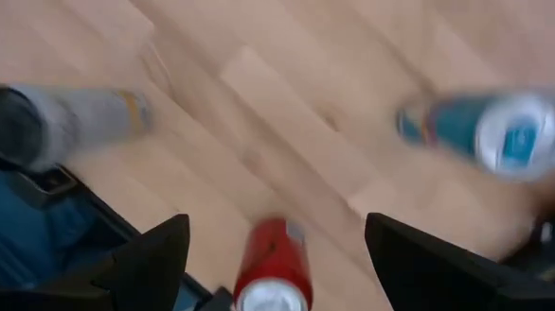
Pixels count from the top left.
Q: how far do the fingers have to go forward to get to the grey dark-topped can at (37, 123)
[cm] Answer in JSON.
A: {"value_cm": 8.8}
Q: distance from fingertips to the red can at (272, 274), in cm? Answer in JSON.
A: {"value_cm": 13.6}
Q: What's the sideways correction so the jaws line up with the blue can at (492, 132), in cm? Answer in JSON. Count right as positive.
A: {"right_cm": 12.9}
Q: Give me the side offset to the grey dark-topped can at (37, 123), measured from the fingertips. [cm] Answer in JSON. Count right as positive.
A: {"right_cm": -14.1}
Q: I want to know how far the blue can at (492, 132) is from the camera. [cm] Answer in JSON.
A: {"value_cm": 17.6}
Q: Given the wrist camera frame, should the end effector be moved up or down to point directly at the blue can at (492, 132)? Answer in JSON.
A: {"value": "up"}
